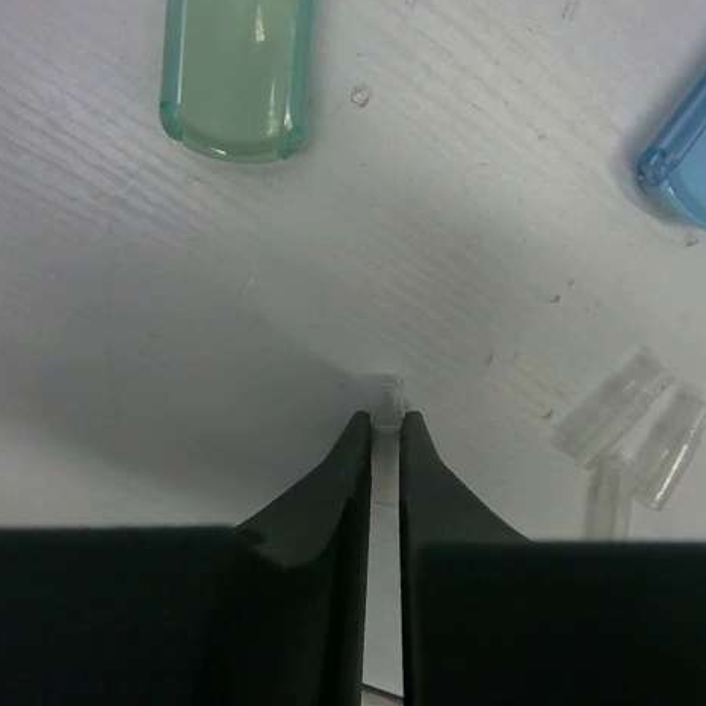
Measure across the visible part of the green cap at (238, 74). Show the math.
Physical size ≈ 2.7 cm
Edges: (162, 69), (309, 79)
Size in the image = √((309 - 162)² + (79 - 69)²) = 147 px
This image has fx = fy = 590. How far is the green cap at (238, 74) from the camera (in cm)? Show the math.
Depth = focal length · physical size / size in the image = 590 · 2.7 / 147 = 10.8 cm
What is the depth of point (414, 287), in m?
0.139
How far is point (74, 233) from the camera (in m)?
0.126
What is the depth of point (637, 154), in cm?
13.4
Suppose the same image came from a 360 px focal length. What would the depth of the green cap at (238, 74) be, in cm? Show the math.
Depth = focal length · physical size / size in the image = 360 · 2.7 / 147 = 6.6 cm
